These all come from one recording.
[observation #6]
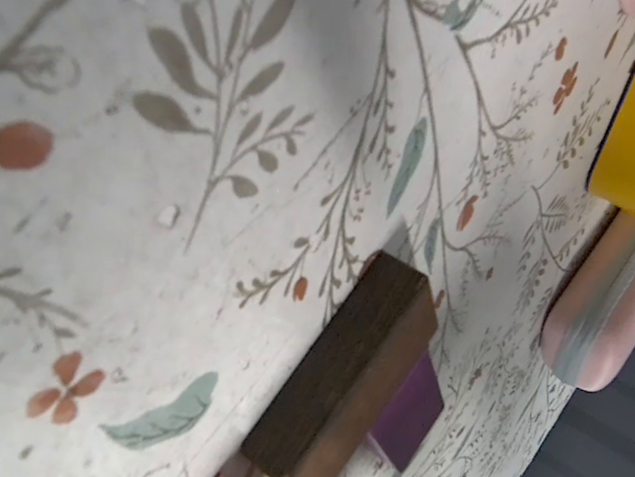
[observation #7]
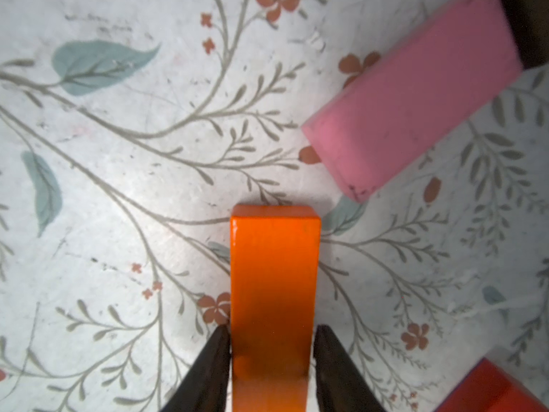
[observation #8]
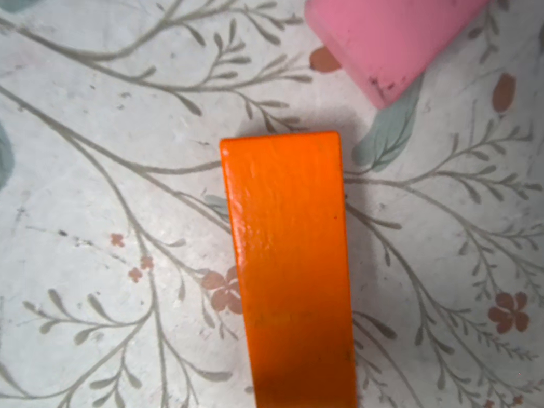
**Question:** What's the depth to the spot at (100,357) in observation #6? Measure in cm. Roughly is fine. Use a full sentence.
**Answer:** Looking through the camera, the spot at (100,357) in observation #6 is about 9 centimetres away.

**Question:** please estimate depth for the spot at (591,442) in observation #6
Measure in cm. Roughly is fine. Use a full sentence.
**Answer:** The depth of the spot at (591,442) in observation #6 is 79 centimetres.

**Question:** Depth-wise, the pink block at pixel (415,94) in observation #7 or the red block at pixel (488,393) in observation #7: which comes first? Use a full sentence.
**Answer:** Of the pink block at pixel (415,94) in observation #7 and the red block at pixel (488,393) in observation #7, the lower depth value goes to the pink block.

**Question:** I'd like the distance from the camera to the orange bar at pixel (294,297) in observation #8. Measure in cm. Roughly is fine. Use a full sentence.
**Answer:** The depth of the orange bar at pixel (294,297) in observation #8 is 9 centimetres.

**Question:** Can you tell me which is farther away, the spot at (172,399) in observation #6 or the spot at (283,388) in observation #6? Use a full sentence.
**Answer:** Given the spot at (172,399) in observation #6 and the spot at (283,388) in observation #6, the farther one from the lens is the spot at (283,388) in observation #6.

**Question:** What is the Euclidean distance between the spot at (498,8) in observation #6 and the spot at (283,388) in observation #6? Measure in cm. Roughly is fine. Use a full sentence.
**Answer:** The 3D distance between the spot at (498,8) in observation #6 and the spot at (283,388) in observation #6 comes to 10 centimetres.

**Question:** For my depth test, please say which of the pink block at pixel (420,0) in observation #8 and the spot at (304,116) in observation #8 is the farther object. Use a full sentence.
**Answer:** Ranking the pink block at pixel (420,0) in observation #8 and the spot at (304,116) in observation #8 by depth, the farther comes out as the spot at (304,116) in observation #8.

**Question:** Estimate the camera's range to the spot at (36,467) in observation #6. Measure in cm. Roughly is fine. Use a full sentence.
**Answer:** The distance from the camera to the spot at (36,467) in observation #6 is 9 centimetres.

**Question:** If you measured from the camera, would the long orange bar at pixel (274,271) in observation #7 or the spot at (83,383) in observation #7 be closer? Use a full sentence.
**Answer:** Between the long orange bar at pixel (274,271) in observation #7 and the spot at (83,383) in observation #7, the one that comes first in depth is the long orange bar at pixel (274,271) in observation #7.

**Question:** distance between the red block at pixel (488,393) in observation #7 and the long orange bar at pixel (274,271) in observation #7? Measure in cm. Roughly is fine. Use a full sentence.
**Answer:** Measured point to point, the red block at pixel (488,393) in observation #7 and the long orange bar at pixel (274,271) in observation #7 are 12 centimetres apart.

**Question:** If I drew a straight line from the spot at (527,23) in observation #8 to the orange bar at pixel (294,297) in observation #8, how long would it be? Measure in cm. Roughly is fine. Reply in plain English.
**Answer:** Straight-line distance, the spot at (527,23) in observation #8 to the orange bar at pixel (294,297) in observation #8: 9 centimetres.

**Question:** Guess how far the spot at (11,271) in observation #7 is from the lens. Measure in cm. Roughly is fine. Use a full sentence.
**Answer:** The spot at (11,271) in observation #7 is at a depth of 9 centimetres.

